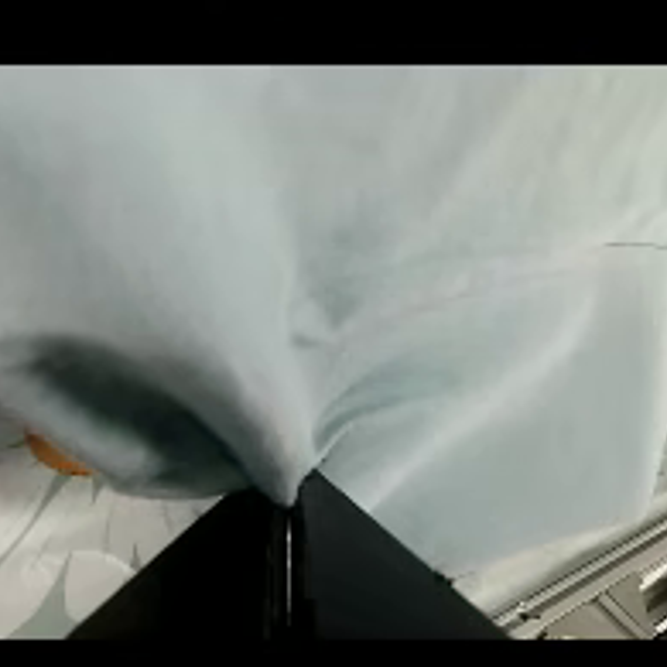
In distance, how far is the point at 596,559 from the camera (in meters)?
0.410

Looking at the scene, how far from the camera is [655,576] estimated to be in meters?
0.543

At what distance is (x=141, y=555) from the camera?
171 millimetres

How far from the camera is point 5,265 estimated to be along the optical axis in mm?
113

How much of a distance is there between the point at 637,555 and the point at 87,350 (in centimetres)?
37.6

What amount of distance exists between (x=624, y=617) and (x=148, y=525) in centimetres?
29.8

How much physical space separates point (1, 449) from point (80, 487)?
2.1 cm

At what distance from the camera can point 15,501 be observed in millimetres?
139

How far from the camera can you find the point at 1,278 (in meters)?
0.114

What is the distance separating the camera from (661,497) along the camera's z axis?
420 millimetres

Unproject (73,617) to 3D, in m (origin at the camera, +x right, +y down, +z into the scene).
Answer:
(-0.055, 0.060, 0.170)

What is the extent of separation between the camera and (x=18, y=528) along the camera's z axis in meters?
0.144

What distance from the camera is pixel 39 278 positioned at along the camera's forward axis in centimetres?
11.6

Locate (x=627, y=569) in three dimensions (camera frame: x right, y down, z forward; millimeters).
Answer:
(148, 119, 416)

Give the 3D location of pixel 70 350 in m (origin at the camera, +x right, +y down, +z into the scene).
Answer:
(-0.040, 0.003, 0.123)

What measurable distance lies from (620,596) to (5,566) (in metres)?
0.333
